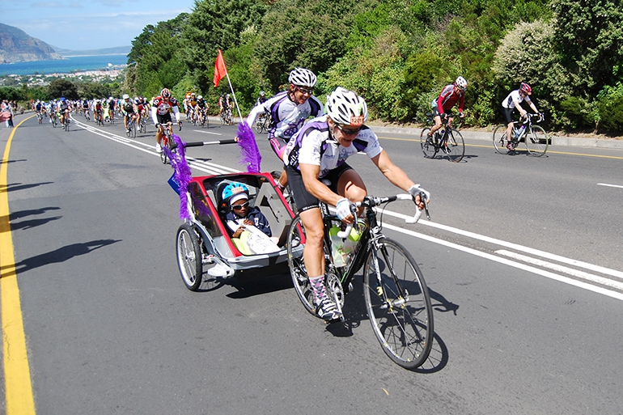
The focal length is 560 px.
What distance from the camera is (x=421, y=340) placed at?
3.82m

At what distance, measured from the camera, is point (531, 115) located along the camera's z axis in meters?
13.6

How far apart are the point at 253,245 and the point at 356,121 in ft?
6.77

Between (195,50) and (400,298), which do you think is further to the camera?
(195,50)

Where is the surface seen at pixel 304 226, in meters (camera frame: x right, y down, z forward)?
(-0.06, 0.16, 4.52)

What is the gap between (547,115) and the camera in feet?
59.0

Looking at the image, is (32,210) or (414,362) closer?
(414,362)

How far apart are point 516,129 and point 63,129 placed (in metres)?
30.4

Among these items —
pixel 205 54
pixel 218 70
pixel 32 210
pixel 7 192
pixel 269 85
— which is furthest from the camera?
pixel 205 54

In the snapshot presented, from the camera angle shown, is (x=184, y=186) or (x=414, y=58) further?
(x=414, y=58)

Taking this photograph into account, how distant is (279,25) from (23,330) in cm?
3288

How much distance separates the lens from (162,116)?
17266 mm

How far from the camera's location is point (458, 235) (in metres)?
7.06

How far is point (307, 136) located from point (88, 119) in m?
50.0

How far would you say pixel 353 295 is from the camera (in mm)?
5246

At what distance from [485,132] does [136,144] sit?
43.5 ft

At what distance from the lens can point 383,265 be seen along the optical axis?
13.2 feet

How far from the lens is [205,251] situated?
5711 millimetres

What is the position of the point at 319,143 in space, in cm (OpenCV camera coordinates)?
(6, -48, 418)

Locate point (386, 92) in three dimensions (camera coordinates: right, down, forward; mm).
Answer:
(3256, -4999, 24406)

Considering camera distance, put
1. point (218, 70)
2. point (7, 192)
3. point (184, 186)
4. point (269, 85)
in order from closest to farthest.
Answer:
point (184, 186) → point (7, 192) → point (218, 70) → point (269, 85)

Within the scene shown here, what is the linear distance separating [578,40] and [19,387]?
17265mm

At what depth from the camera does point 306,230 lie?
452 centimetres
